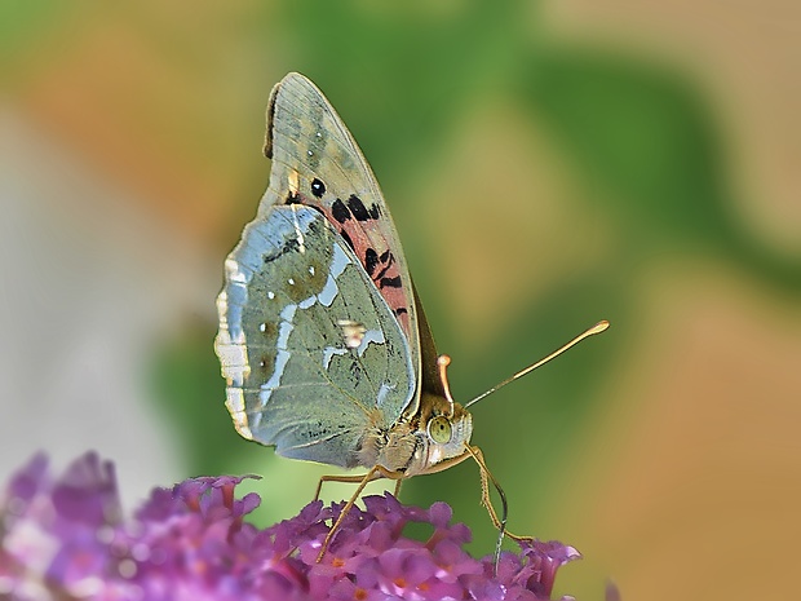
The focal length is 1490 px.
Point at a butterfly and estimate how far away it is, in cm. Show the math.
Pixel: (335, 317)
Endpoints: (277, 84), (377, 476)
Apparent size = sqrt((377 - 277)**2 + (476 - 84)**2) = 405 px
Real size ~ 4.0 cm
Depth = focal length * real size / apparent size = 1490 * 4.0 / 405 = 14.7 cm
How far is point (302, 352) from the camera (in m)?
0.15
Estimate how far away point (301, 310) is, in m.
0.15
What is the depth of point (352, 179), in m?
0.14
